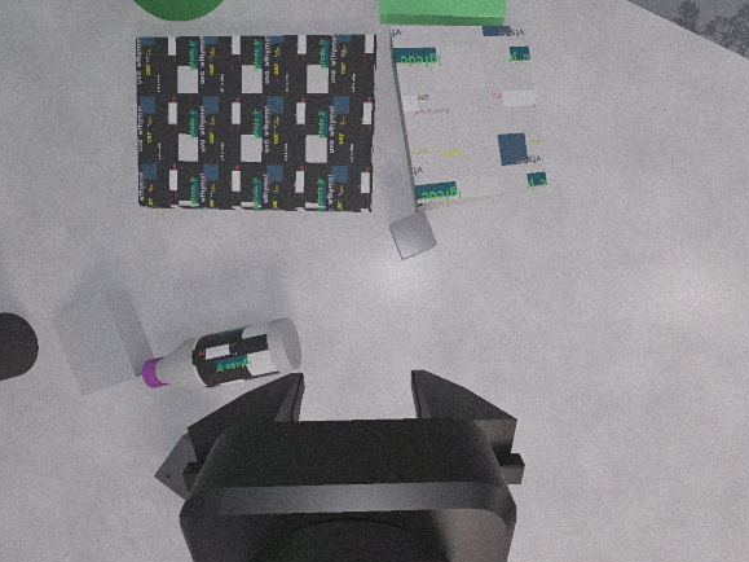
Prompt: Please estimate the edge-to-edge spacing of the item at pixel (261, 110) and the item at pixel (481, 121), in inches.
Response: 0.6 in

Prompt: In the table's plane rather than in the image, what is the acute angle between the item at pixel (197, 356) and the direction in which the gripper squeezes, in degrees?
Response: 11 deg

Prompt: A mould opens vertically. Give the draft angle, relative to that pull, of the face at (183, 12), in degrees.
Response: 2 deg

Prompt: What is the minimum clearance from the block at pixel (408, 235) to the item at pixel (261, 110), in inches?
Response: 1.0 in

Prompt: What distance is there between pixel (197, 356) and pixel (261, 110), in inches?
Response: 10.0 in

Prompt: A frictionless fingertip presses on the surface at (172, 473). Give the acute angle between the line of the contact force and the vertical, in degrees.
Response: 2 deg

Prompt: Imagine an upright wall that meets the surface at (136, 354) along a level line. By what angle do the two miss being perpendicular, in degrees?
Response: 90 deg

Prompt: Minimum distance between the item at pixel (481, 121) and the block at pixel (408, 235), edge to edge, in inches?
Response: 0.2 in

